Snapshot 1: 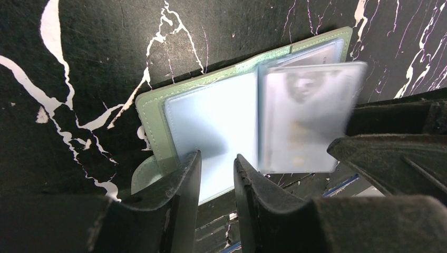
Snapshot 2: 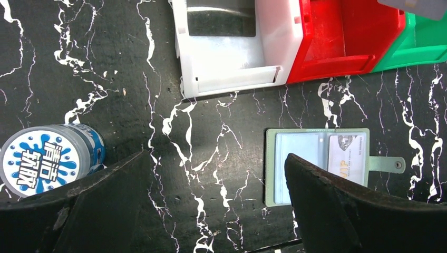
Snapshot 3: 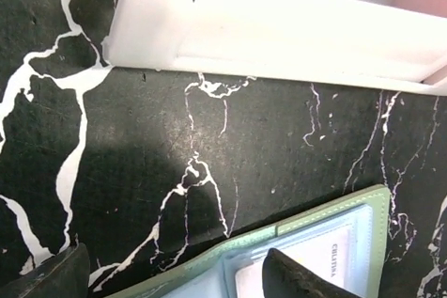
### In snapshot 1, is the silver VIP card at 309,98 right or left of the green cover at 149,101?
right

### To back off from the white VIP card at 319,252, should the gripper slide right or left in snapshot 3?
left

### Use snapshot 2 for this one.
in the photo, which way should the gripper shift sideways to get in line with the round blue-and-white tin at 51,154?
left

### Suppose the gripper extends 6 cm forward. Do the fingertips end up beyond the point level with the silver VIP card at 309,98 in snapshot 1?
Yep.

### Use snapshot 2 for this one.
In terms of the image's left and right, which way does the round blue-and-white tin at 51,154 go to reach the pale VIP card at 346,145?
right

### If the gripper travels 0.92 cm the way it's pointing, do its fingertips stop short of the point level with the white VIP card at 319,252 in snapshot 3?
Yep.

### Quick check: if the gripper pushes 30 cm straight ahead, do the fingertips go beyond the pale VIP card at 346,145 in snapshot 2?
Yep.

